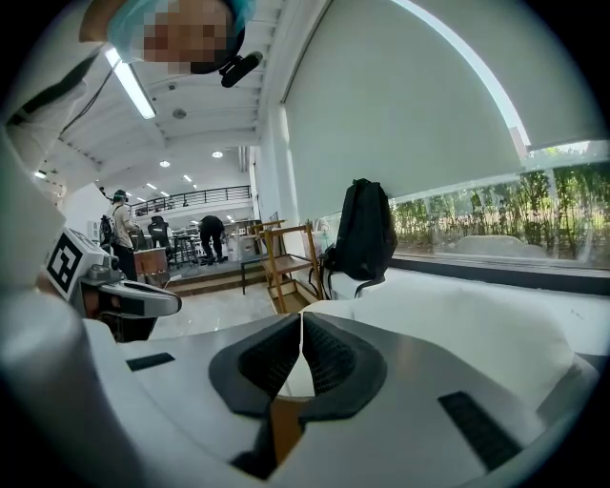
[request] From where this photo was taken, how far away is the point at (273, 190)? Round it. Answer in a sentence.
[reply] It's about 1.9 m away.
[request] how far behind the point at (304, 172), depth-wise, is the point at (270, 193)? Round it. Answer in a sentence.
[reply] My estimate is 0.7 m.
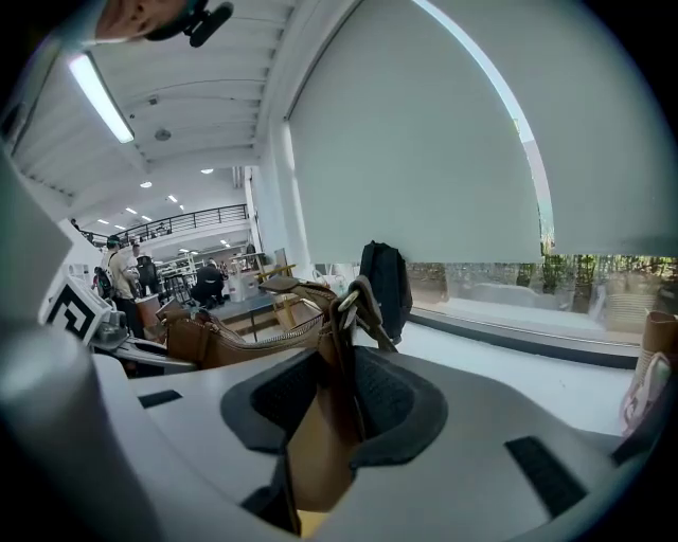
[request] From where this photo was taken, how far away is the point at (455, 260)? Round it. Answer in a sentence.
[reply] It's about 0.6 m away.
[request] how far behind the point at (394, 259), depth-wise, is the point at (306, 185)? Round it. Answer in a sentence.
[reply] My estimate is 0.7 m.
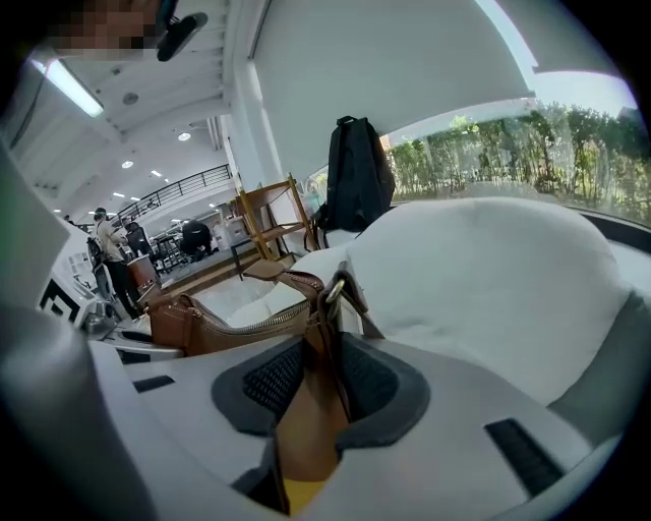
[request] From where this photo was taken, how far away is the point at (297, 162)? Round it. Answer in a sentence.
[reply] It's about 1.1 m away.
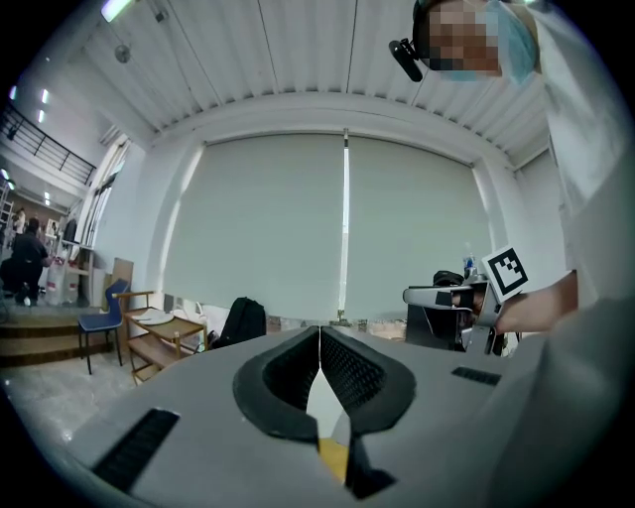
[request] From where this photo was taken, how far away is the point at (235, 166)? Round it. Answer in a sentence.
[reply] It's about 1.3 m away.
